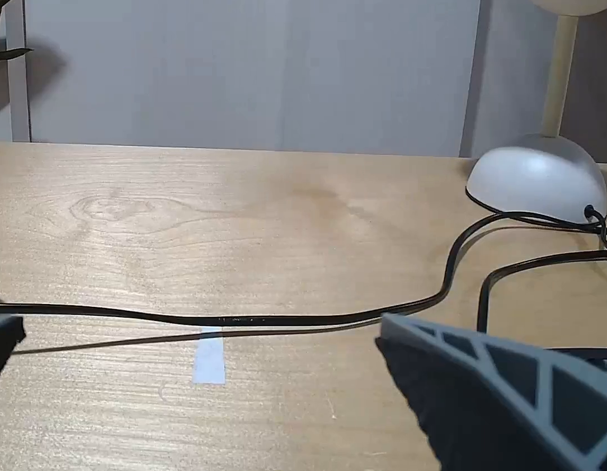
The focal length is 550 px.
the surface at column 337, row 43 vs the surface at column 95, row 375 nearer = The surface at column 95, row 375
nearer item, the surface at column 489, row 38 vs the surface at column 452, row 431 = The surface at column 452, row 431
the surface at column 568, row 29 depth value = 440mm
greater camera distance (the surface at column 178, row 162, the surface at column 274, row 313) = The surface at column 178, row 162
